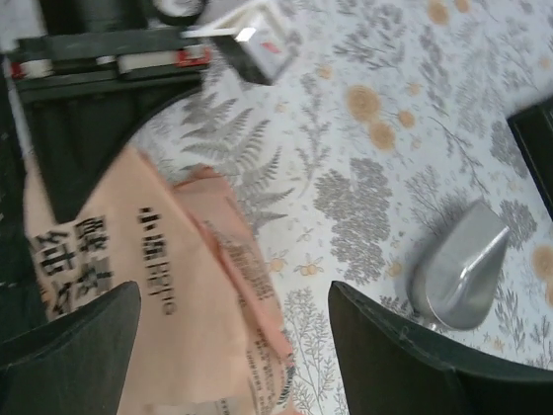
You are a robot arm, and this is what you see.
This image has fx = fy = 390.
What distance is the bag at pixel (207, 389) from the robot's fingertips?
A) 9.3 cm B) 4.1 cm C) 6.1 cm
A

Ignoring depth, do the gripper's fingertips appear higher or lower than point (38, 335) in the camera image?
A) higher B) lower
A

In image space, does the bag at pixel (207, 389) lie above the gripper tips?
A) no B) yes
A

